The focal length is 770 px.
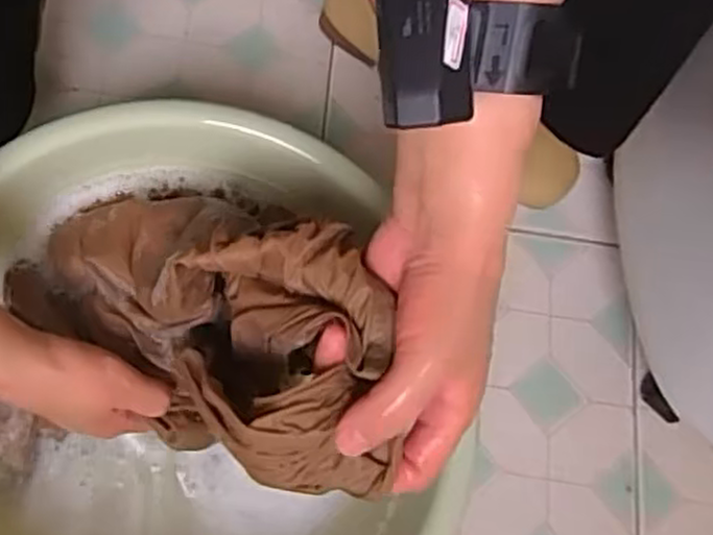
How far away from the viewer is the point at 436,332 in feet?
1.118

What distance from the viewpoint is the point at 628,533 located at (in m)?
0.614

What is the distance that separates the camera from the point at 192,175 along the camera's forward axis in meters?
0.517

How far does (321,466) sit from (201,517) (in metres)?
0.196

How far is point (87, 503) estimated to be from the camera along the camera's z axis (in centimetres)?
50.2

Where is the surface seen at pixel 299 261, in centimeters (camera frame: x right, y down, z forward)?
(-3.1, -0.4, 37.4)

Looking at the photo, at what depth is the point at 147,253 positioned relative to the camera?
458 mm

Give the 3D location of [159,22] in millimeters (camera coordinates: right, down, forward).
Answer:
(-173, -213, 635)

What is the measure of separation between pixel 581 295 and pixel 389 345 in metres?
0.326

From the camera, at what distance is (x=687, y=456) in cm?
63.3

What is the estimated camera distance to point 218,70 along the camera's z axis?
635mm

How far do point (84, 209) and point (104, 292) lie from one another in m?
0.075

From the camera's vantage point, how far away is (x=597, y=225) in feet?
2.133

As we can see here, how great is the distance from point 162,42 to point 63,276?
0.256 m

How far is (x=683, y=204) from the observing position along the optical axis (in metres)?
0.524

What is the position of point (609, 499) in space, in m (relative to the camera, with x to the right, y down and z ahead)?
(0.168, 0.164, 0.618)
